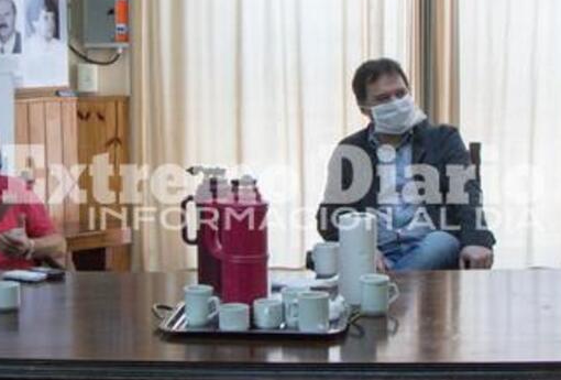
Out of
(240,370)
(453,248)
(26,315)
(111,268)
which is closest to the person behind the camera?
(240,370)

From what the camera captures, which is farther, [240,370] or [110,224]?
[110,224]

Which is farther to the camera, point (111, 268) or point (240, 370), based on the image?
point (111, 268)

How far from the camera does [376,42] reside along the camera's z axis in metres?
5.20

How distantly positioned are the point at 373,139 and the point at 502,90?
5.15ft

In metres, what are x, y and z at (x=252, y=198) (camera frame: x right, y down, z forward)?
(-0.06, 0.02, 2.50)

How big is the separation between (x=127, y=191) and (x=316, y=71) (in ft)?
3.26

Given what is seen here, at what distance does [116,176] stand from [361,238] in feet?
9.54

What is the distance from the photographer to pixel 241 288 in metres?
2.44

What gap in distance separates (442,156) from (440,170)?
0.04m

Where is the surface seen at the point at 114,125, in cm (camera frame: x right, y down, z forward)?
(-73, -29, 531)

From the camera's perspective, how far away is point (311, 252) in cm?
301

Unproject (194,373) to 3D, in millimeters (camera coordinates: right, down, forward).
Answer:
(-153, 327, 2131)

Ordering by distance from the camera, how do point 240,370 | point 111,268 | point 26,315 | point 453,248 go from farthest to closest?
1. point 111,268
2. point 453,248
3. point 26,315
4. point 240,370

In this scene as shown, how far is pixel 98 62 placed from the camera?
527 centimetres

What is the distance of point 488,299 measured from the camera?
8.61 ft

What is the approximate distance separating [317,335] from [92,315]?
1.71 ft

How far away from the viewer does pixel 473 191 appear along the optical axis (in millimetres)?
3733

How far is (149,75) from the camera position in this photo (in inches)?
209

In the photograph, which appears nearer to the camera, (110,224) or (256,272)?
(256,272)

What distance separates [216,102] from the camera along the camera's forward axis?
209 inches

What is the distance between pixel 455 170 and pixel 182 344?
5.55ft

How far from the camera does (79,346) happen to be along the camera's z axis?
2261 mm
